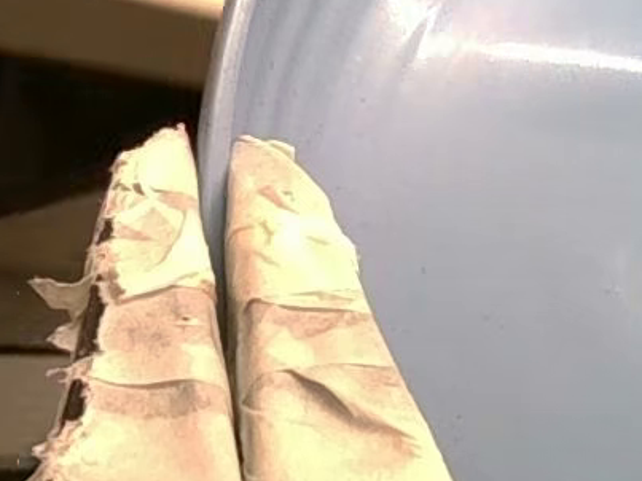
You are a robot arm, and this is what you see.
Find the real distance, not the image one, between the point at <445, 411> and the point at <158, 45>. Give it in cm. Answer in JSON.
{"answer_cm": 14.8}
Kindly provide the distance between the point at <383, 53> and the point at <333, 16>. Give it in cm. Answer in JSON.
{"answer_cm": 1.1}
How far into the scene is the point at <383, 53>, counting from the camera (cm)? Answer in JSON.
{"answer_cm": 15.7}
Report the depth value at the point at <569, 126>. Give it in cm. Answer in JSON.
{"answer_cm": 17.3}
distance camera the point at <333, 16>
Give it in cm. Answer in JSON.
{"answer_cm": 15.0}
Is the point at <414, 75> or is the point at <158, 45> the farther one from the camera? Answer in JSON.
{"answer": "point at <158, 45>"}
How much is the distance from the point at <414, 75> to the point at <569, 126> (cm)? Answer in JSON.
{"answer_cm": 2.9}
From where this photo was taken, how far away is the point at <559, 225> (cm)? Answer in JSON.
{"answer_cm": 17.3}
